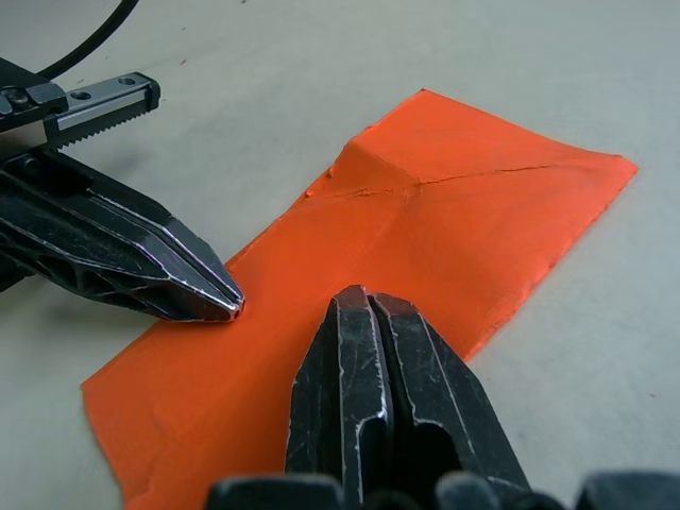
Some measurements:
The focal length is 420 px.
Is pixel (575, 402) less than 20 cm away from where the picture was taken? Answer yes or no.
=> Yes
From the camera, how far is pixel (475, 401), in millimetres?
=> 64
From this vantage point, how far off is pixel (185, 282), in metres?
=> 0.105
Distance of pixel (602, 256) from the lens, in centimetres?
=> 10.6
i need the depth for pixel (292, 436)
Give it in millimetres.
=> 62
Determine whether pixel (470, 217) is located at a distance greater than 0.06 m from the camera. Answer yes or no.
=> Yes
